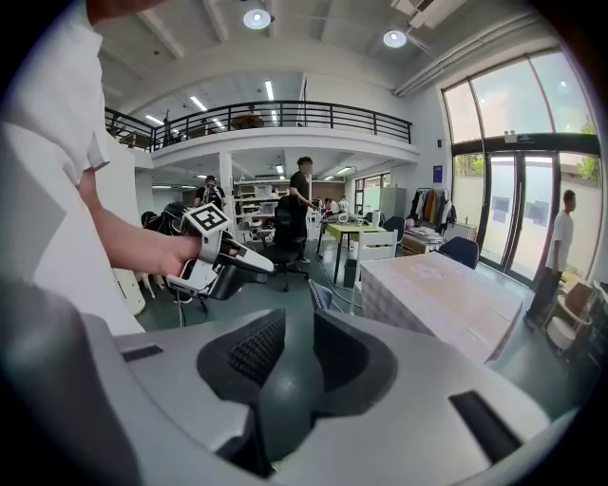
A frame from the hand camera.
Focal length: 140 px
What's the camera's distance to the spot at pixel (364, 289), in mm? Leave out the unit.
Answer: 723
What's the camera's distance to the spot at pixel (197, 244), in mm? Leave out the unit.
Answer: 210
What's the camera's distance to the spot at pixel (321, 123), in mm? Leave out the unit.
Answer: 3069
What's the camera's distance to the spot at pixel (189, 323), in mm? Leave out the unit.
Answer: 1123
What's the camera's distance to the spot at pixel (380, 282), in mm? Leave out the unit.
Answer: 583
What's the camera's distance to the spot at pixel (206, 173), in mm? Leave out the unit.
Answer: 4678
